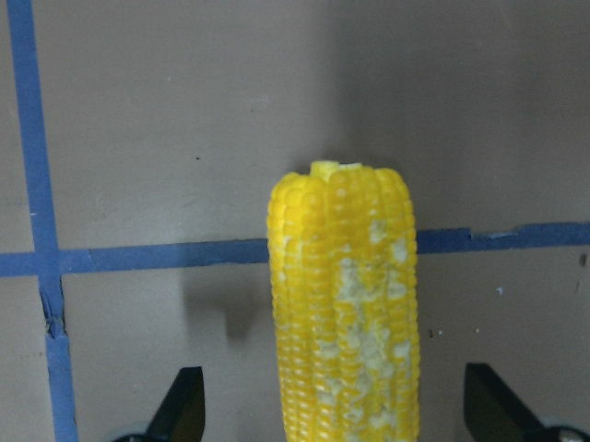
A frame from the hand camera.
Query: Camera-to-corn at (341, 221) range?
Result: Around 13.1 cm.
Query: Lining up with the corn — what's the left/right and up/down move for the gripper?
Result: 0.1 cm to the right and 6.1 cm up.
